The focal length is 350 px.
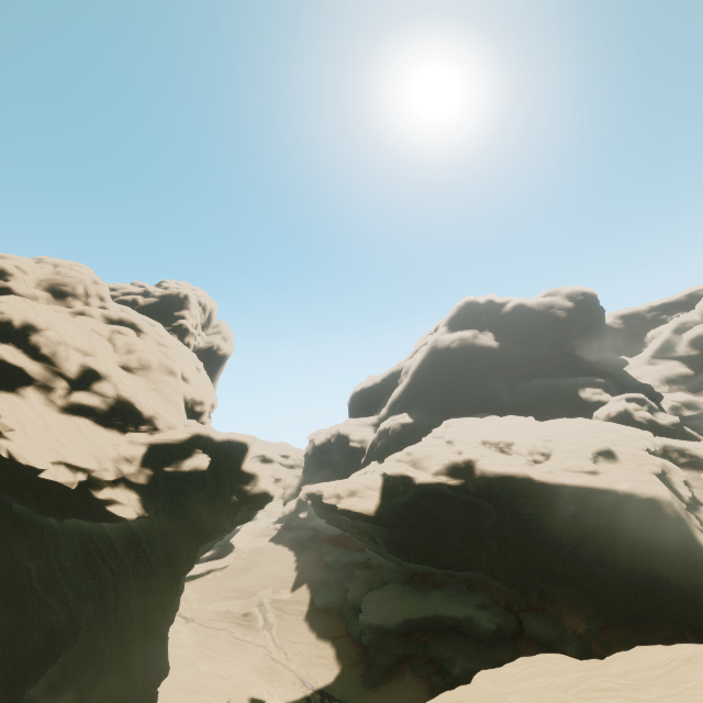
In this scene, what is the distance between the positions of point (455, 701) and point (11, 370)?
31.4 metres

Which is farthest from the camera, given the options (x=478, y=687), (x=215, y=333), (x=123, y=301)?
(x=215, y=333)

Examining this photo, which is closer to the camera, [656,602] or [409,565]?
[656,602]

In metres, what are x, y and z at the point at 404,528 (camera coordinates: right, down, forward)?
(4.98, 16.59, 32.88)

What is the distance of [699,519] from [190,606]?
174ft

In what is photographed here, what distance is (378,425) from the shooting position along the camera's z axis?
76.2 metres

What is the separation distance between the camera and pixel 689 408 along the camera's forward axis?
65625 millimetres

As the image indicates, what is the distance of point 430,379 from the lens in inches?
2793

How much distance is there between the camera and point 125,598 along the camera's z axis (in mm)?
20531

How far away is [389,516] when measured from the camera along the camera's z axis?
32531mm

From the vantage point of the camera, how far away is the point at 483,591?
3419cm

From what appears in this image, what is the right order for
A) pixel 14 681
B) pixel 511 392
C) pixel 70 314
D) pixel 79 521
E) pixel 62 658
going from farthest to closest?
pixel 511 392 > pixel 70 314 > pixel 79 521 > pixel 62 658 > pixel 14 681

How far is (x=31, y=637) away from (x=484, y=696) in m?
20.1

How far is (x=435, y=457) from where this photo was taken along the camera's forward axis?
34781mm

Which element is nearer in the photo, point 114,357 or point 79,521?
point 79,521

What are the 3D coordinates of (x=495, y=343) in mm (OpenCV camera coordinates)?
(28560, -1629, 69500)

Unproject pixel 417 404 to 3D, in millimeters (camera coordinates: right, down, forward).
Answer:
(12998, 10420, 68750)

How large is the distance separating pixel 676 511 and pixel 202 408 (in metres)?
40.6

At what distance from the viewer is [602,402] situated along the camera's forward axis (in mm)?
52594

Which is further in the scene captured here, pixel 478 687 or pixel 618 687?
pixel 478 687

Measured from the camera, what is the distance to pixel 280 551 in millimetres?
56312

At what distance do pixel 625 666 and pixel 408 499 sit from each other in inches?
867

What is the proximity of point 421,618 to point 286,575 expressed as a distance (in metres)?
24.4
